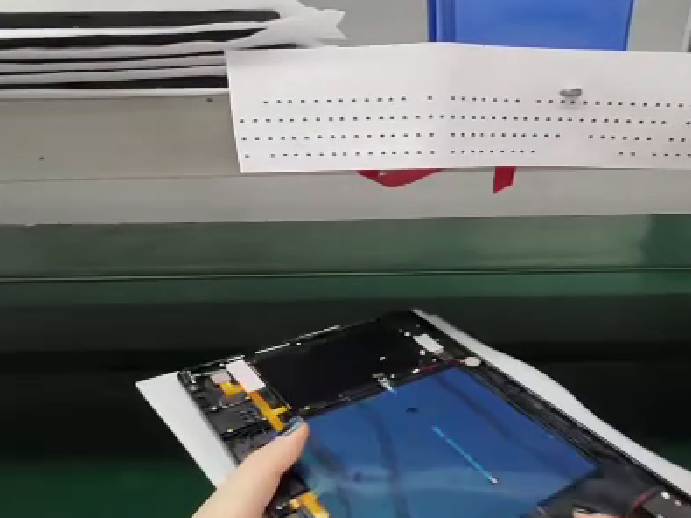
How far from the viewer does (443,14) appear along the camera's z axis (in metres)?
0.569

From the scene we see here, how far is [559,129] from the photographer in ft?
0.781

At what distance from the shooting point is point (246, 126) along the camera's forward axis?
0.246 m

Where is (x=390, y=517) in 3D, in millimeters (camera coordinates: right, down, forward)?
(19, 143, 218)

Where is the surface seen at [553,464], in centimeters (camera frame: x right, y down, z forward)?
(10.0, 13.0, 24.0)

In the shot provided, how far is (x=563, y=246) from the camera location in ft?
3.646

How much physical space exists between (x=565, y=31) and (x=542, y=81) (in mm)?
416

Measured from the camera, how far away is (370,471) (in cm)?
24.1

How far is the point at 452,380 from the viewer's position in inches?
11.94

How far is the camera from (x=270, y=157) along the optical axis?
0.249 metres

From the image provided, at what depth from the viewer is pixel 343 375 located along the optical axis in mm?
308

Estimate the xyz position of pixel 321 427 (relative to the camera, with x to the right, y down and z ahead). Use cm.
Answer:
(-1.0, 11.3, 27.2)

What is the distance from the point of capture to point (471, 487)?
23.0 centimetres
